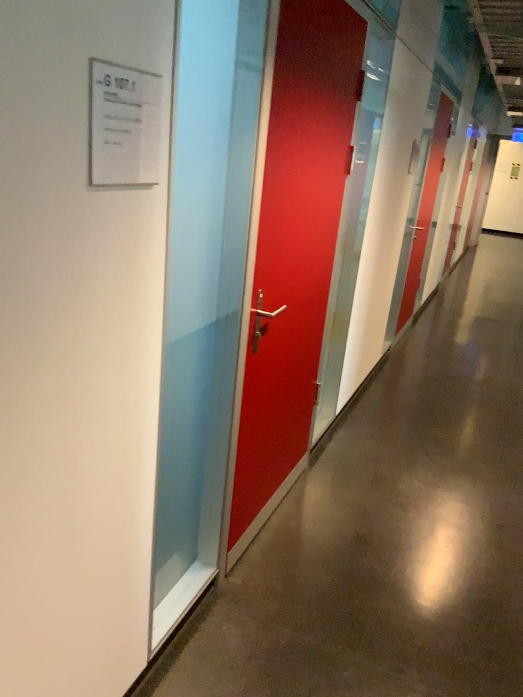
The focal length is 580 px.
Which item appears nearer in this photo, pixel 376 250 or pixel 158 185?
pixel 158 185

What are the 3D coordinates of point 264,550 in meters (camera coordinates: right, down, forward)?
(0.02, 0.87, 2.41)

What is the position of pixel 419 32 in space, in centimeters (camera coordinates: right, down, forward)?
(88, -170, 319)

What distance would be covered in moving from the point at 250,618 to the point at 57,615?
3.19 feet

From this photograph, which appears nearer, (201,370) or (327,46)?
(201,370)

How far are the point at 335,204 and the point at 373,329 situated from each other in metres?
1.85

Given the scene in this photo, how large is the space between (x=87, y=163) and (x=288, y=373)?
1618 mm

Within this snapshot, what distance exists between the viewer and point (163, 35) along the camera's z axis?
1.11 metres

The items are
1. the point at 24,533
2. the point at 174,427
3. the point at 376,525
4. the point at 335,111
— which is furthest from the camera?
the point at 376,525

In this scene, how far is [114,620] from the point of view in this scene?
151 centimetres

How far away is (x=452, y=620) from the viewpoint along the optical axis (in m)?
2.13

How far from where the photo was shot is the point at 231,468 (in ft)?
6.77

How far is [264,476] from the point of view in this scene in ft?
8.12

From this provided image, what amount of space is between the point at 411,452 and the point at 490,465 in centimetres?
44

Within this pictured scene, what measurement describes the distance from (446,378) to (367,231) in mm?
1780

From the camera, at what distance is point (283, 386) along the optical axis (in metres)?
2.48

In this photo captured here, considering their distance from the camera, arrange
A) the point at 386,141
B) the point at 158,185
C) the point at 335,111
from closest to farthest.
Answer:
1. the point at 158,185
2. the point at 335,111
3. the point at 386,141

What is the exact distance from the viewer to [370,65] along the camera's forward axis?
258 centimetres

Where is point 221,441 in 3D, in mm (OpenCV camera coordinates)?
(-137, 344, 1981)

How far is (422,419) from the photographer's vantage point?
12.4 ft

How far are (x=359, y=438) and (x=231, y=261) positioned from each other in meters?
1.95

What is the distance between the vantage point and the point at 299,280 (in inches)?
92.0

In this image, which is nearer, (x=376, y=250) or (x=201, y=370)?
(x=201, y=370)
